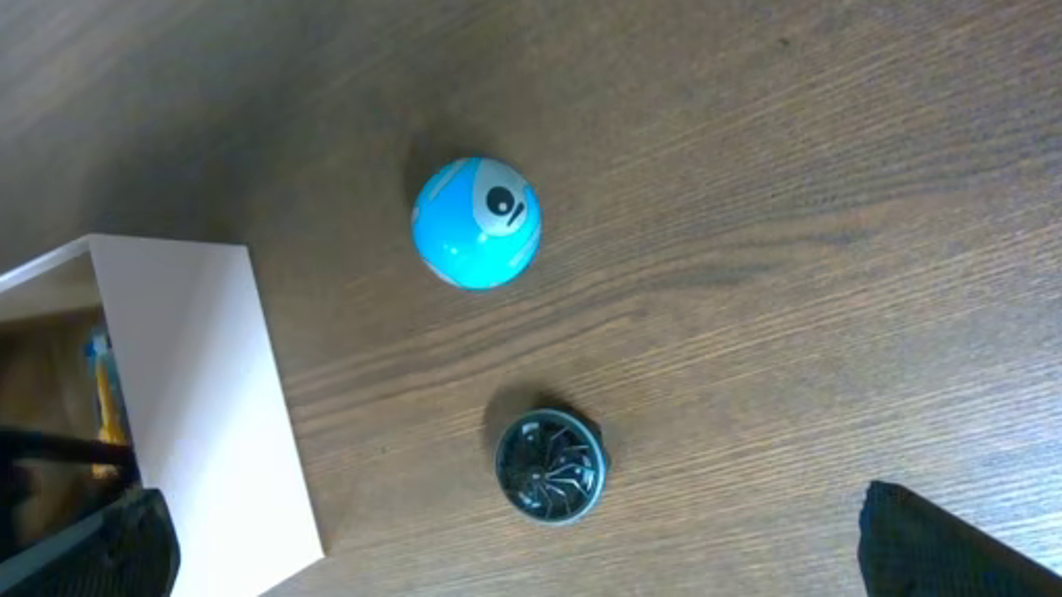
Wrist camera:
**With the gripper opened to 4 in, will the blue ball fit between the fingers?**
yes

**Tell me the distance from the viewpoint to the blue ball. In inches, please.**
11.4 in

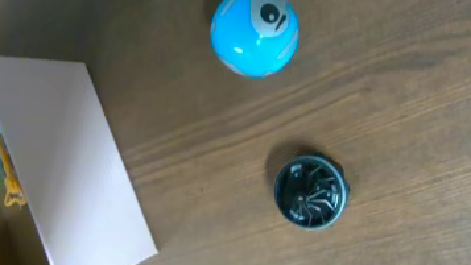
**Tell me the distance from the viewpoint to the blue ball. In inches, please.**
10.6 in

